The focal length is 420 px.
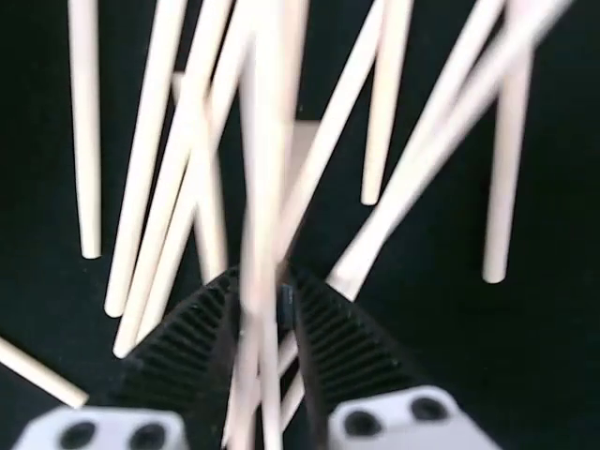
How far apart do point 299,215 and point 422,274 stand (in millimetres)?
41

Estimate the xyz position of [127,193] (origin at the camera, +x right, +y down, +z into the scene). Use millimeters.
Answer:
(-46, -7, 117)

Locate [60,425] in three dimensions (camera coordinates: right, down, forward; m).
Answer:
(-0.040, 0.035, 0.072)

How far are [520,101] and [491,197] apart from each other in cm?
2.6

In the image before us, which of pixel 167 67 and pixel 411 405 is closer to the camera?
pixel 411 405

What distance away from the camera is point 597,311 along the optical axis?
0.134 meters

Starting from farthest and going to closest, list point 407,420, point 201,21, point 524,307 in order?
point 524,307, point 201,21, point 407,420

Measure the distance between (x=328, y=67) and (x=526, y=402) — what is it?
0.132 meters

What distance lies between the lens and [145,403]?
8.2 centimetres

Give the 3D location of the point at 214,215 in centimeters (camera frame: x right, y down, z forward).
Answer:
(-2.3, -0.1, 12.1)

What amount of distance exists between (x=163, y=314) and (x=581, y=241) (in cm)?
12.6

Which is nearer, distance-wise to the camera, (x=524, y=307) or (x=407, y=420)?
(x=407, y=420)

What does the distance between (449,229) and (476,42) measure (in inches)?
1.93

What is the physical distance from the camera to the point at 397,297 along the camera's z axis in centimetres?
13.1

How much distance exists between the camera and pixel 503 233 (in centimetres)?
12.1

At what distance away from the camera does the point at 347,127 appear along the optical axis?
111 millimetres

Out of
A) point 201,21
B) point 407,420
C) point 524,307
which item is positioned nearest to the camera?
point 407,420

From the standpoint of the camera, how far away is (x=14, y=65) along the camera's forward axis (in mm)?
104

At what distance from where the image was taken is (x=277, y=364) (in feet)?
0.444

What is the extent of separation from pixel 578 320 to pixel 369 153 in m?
0.089

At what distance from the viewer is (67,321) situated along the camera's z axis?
0.135 m

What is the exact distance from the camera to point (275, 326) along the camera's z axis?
129mm

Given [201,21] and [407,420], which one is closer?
[407,420]
